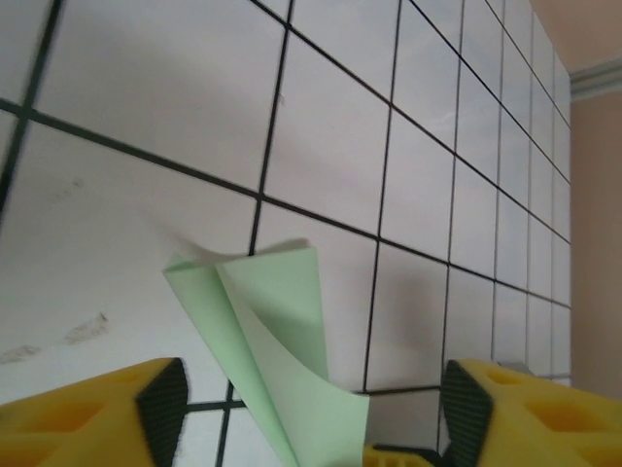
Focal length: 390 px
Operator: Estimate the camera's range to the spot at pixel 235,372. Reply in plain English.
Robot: Judging by eye, the spot at pixel 235,372 is 179 millimetres from the camera.
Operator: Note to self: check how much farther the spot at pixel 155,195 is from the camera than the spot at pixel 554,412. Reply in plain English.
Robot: Along the optical axis, the spot at pixel 155,195 is offset behind the spot at pixel 554,412 by 89 millimetres.
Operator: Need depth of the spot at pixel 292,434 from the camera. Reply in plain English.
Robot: The camera is separated from the spot at pixel 292,434 by 189 millimetres.
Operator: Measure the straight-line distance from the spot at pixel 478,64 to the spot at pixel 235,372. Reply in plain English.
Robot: The 3D distance between the spot at pixel 478,64 and the spot at pixel 235,372 comes to 384 millimetres.
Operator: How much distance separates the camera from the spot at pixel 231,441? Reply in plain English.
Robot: From where the picture was taken, the spot at pixel 231,441 is about 176 millimetres away.
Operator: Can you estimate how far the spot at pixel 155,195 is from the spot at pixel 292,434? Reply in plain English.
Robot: distance from the spot at pixel 292,434 to the spot at pixel 155,195 is roughly 131 millimetres
